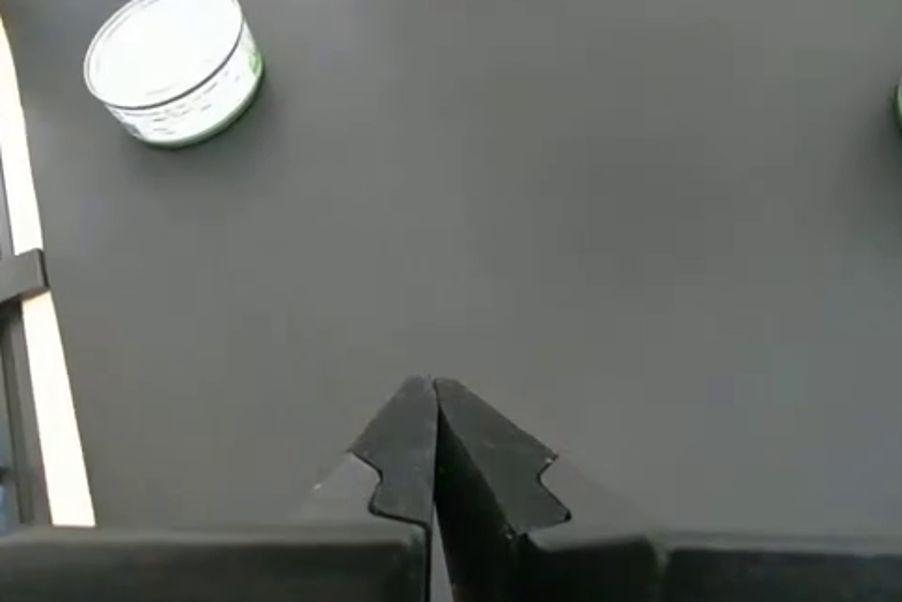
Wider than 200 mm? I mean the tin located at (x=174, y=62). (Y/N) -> N
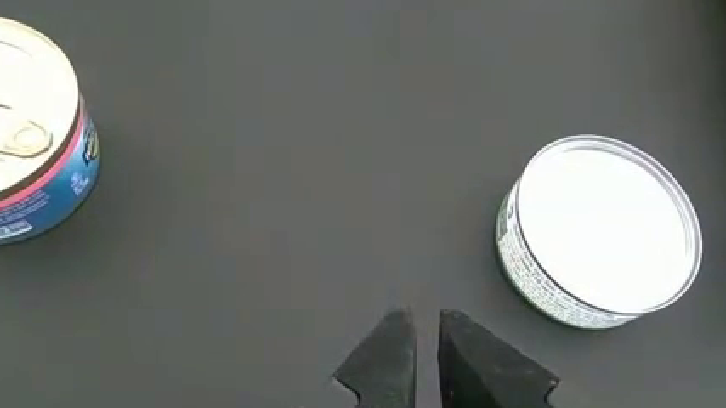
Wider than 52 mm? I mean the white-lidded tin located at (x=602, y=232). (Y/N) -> Y
